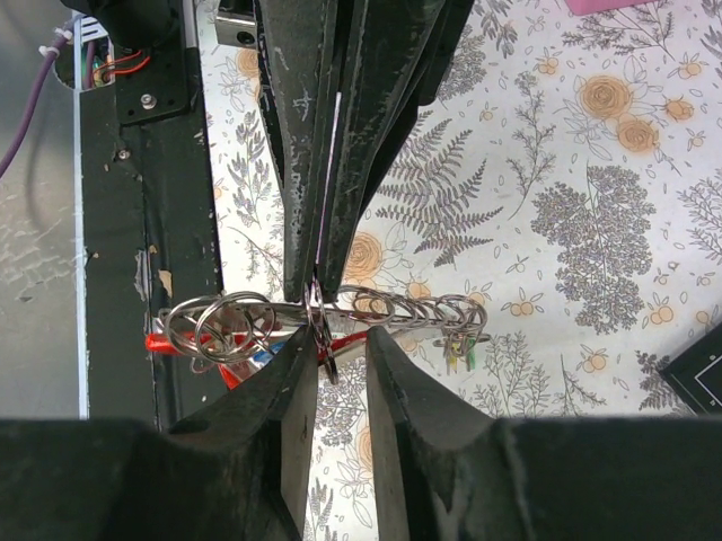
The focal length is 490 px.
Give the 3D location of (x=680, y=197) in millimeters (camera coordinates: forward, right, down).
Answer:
(374, 241, -55)

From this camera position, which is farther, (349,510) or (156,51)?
(156,51)

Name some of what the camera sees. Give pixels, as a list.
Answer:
- keyring [390, 307]

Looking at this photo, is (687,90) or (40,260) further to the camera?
(40,260)

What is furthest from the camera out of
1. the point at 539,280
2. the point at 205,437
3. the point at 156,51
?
the point at 156,51

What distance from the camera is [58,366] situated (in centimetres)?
39.7

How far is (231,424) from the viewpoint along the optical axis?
0.07 meters

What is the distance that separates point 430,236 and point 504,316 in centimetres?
8.4

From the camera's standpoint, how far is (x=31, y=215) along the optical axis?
43.7 cm

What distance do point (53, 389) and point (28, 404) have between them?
0.03 metres

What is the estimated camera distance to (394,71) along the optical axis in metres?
0.11

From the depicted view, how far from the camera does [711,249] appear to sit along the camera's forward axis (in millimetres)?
362

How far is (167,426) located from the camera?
0.38 meters

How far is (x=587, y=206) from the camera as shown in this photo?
0.38 m

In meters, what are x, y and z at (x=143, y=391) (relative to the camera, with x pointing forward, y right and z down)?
(0.383, -0.174, 0.097)

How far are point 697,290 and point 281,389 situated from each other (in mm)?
369

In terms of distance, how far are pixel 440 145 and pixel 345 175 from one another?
0.30 metres

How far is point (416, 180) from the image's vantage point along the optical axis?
0.40 meters
